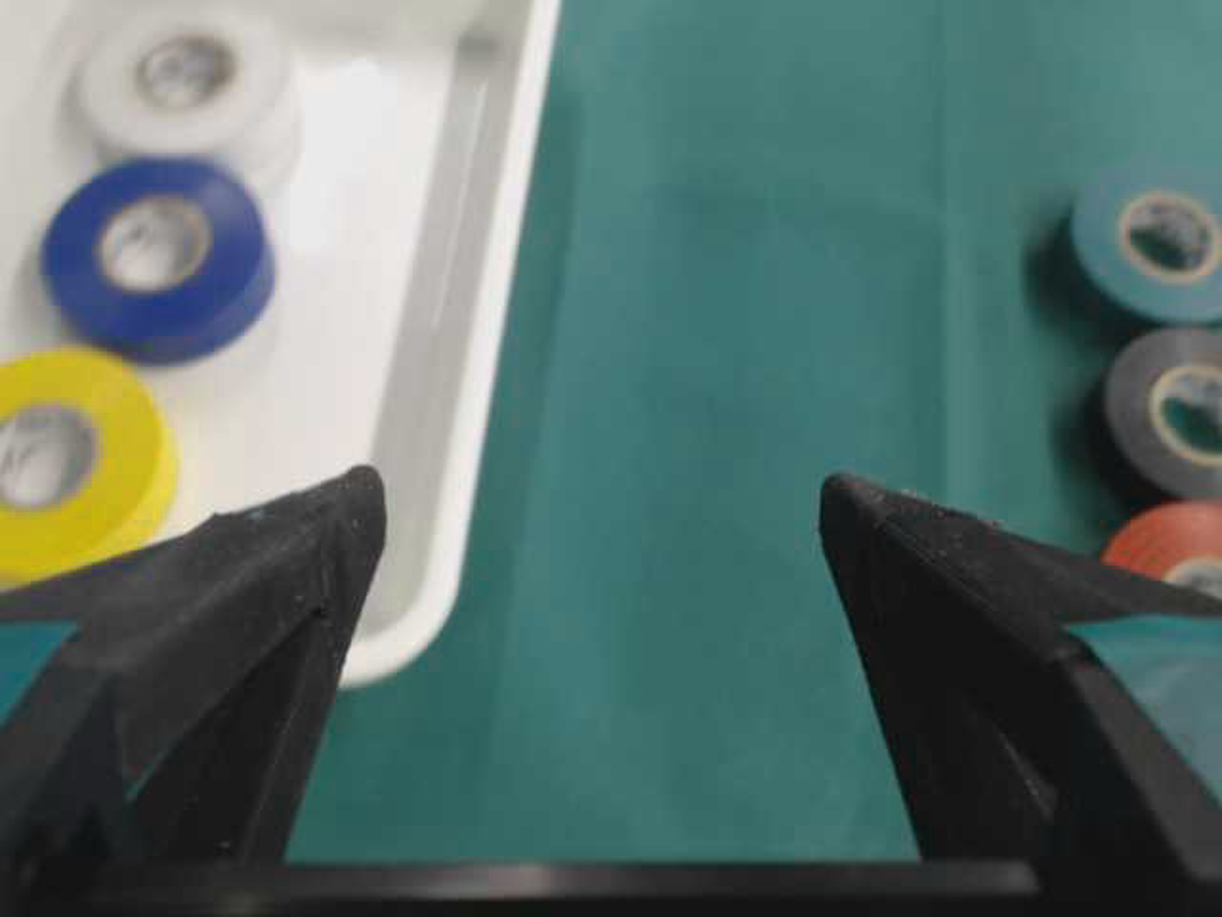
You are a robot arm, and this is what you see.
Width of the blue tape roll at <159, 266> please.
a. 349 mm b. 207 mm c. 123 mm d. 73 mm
d
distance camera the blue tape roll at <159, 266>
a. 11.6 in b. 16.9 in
b
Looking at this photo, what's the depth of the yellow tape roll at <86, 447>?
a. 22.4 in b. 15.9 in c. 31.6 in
b
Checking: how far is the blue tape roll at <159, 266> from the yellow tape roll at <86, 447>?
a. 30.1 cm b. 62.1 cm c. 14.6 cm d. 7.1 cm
d
